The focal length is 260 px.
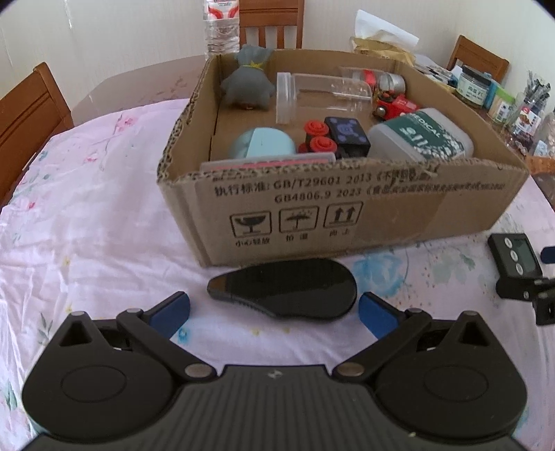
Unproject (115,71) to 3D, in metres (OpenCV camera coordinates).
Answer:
(-0.799, -0.810, 0.925)

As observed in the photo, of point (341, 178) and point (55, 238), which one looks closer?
point (341, 178)

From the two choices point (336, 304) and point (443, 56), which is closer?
point (336, 304)

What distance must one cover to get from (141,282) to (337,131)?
0.580 feet

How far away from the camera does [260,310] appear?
0.453 feet

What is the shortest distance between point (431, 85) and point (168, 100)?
1.175 feet

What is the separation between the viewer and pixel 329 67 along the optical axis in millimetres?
277

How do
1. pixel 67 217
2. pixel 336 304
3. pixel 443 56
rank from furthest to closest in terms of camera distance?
pixel 443 56 → pixel 67 217 → pixel 336 304

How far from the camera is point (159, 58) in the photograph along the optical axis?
940 millimetres

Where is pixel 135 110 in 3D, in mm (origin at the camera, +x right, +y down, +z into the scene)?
(-198, -174, 299)

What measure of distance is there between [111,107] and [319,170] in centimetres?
42.4

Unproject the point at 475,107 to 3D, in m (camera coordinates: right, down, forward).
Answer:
(0.429, -0.269, 0.375)

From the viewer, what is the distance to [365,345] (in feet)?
0.44

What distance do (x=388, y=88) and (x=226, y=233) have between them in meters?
0.28

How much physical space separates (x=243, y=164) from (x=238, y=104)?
0.14 meters

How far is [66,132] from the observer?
29.4 centimetres

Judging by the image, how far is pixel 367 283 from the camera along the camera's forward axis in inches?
6.16

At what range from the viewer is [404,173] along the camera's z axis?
0.369ft

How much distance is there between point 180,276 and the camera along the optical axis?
6.22 inches

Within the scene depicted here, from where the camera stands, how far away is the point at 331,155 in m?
0.16

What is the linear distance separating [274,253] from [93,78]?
1.45 metres

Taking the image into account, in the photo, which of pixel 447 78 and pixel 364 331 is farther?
pixel 447 78

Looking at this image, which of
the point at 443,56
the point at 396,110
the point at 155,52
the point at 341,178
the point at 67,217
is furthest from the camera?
the point at 443,56
